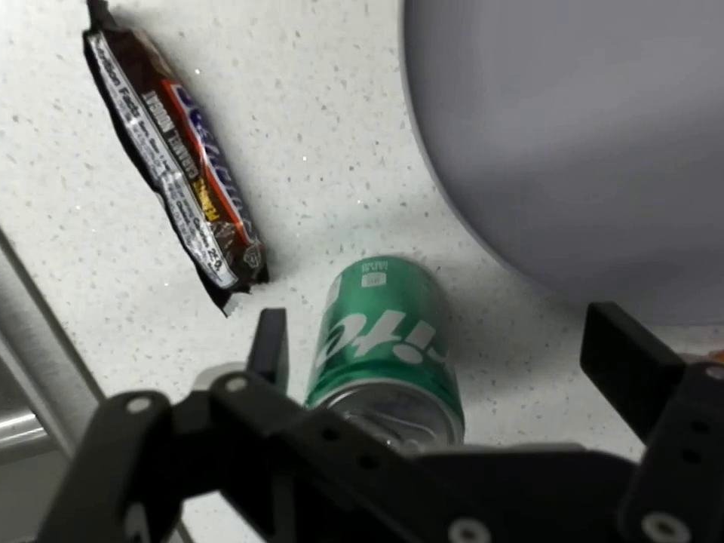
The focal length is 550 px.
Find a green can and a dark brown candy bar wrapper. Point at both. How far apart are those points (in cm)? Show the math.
Green can: at (382, 374), depth ≈ 17.5 cm
Dark brown candy bar wrapper: at (161, 125), depth ≈ 22.6 cm
Offset across the image ≈ 12.6 cm
Depth offset = 22.6 − 17.5 = 5.1 cm
Distance = √(offset across the image² + depth offset²) = √(12.6² + 5.1²) = 13.6 cm
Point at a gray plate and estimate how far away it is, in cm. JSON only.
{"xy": [614, 111], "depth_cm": 23.1}
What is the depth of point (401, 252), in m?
0.267
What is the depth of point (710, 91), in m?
0.226
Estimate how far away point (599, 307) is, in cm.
15.0
